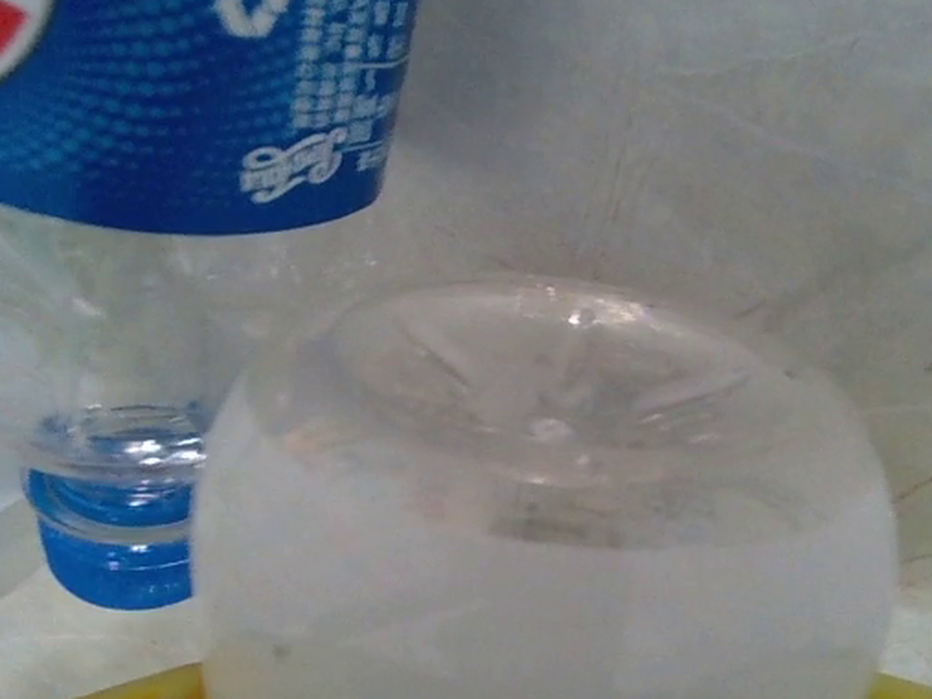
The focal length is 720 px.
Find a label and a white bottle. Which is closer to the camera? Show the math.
Label: pixel (146, 107), depth ≈ 5.7 cm
White bottle: pixel (563, 536), depth ≈ 9.2 cm
Compare the depths: 5.7 < 9.2
Closer: label
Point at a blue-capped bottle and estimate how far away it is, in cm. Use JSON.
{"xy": [142, 148], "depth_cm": 5.9}
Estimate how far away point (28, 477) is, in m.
0.109
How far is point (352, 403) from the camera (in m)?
0.103
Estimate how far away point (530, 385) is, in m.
0.102
